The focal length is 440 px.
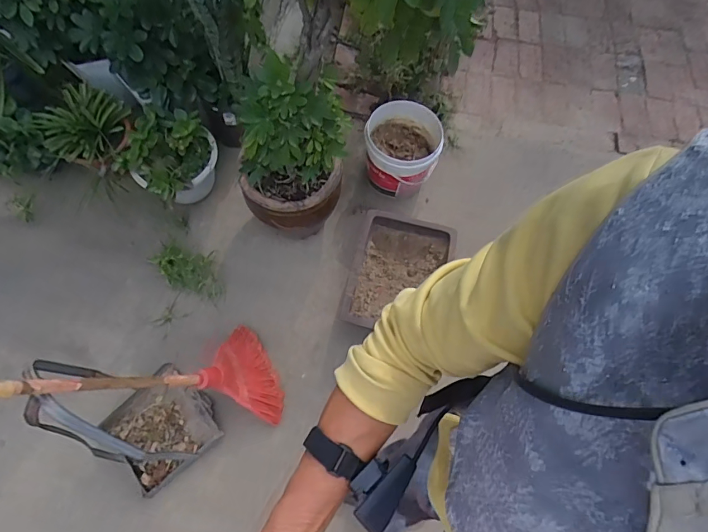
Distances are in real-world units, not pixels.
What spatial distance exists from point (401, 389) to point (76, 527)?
124.9 centimetres

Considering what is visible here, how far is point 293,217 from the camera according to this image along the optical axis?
4.450ft

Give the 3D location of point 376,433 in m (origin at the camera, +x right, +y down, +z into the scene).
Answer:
(0.021, 0.156, 0.412)

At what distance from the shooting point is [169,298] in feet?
4.84

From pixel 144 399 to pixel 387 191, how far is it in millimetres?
1084

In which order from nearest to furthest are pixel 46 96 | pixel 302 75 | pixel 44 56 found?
pixel 302 75 < pixel 44 56 < pixel 46 96

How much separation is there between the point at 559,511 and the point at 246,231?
1.51 m

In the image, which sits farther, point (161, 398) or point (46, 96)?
point (46, 96)

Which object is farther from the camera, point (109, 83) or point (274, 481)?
point (109, 83)

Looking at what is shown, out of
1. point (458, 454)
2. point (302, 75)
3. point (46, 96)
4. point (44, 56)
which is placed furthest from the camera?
point (46, 96)

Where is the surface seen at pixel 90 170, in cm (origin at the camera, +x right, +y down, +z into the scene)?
(-89.8, -32.7, 150.8)

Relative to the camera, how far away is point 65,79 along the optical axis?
1.61 metres

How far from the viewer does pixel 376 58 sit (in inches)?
67.01

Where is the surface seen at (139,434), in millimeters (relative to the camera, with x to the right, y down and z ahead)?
(-621, 488, 1282)

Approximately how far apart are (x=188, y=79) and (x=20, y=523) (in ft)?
4.47

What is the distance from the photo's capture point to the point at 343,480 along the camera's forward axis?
1.325ft

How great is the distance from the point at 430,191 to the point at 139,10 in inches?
45.01

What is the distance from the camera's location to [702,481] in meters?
0.15

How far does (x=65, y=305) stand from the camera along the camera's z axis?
1.39 metres

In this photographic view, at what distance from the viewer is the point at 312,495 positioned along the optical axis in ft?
1.31

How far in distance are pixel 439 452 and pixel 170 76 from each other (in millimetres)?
1419

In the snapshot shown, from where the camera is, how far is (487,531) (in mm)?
286

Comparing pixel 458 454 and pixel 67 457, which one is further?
pixel 67 457
